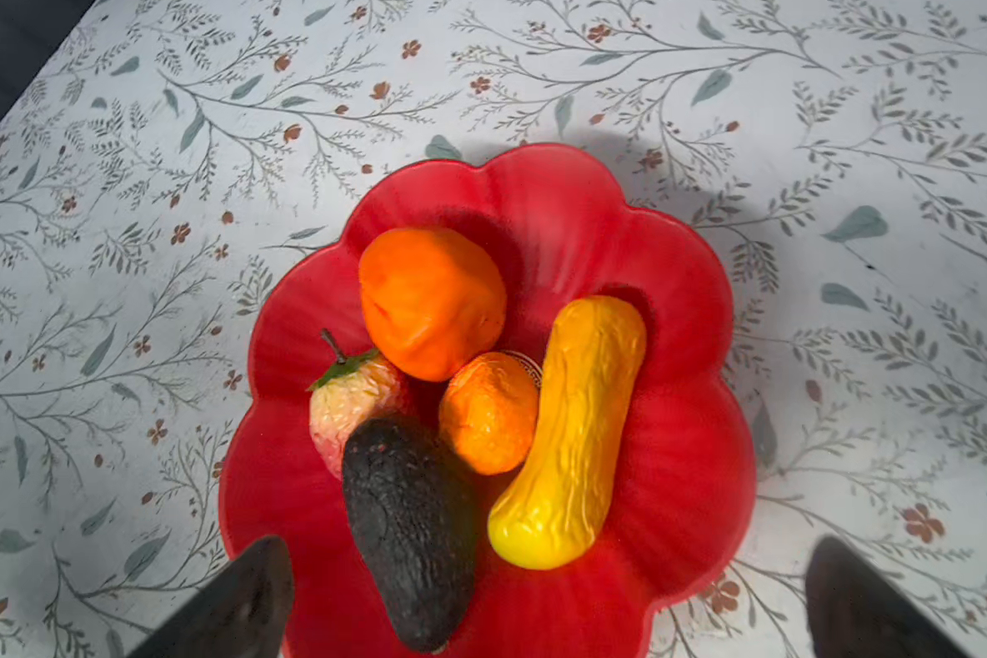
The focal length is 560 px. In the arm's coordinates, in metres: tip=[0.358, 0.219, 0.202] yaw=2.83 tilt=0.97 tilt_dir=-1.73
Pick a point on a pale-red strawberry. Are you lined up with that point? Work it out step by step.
Pale-red strawberry: at (356, 408)
Spot straight below the gripper: (630, 567)
Error right in the picture ≈ -0.122 m
Error up in the picture ≈ 0.063 m
Picture right, in the arm's axes = (cos(yaw), sin(yaw)) = (cos(2.83), sin(2.83)) = (-0.952, 0.307)
Picture up, in the arm's axes = (-sin(yaw), cos(yaw)) = (-0.307, -0.952)
Move = error right · picture right + error up · picture up = -0.122 · (-0.952, 0.307) + 0.063 · (-0.307, -0.952) = (0.097, -0.097) m
New position = tip + move = (0.358, 0.219) + (0.097, -0.097) = (0.455, 0.122) m
Length of the move = √(0.097² + (-0.097)²) = 0.137 m
Lined up (within 0.02 m)? 0.137 ≥ 0.02, so no
